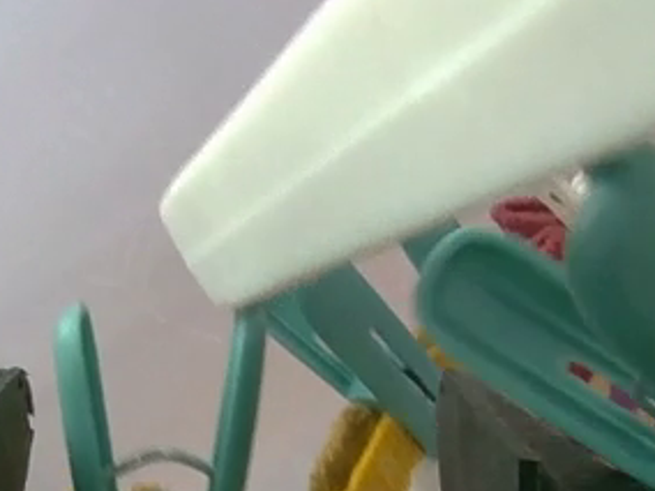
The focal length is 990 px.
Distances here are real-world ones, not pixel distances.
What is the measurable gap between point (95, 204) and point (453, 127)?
22.93 inches

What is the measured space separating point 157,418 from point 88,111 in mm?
232

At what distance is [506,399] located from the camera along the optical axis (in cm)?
12.6

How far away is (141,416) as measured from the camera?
0.71 m

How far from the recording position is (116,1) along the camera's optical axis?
23.69 inches

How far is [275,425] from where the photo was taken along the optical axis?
28.59 inches

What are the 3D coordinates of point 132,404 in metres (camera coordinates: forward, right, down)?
(0.707, -0.141, 0.115)

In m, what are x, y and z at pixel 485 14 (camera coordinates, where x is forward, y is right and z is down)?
(0.081, 0.013, -0.018)

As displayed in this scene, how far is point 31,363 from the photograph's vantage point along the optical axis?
0.68 metres

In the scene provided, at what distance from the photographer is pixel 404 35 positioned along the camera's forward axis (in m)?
0.09

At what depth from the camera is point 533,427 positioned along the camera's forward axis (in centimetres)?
11.6

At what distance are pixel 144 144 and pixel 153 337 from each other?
14.1 cm

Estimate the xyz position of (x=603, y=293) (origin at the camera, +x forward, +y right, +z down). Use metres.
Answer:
(0.091, 0.025, 0.004)

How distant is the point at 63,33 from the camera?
60.2cm

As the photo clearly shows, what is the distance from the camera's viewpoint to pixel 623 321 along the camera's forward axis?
0.301 ft
